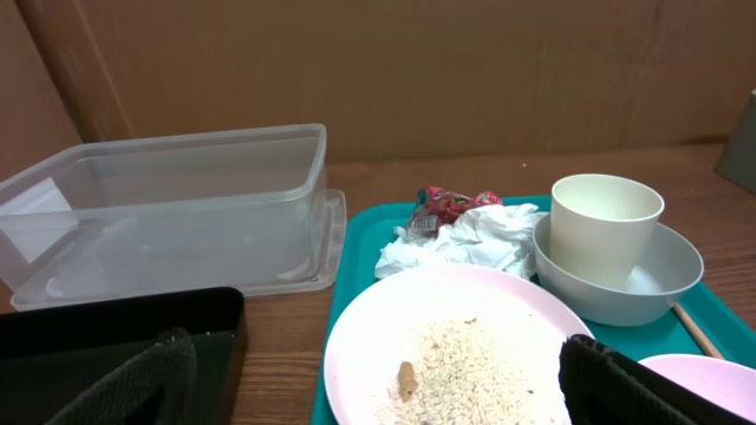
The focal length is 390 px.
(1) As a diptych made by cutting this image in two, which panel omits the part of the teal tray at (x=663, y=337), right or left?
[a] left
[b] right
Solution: [a]
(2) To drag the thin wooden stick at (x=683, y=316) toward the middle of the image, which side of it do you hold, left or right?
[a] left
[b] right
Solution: [a]
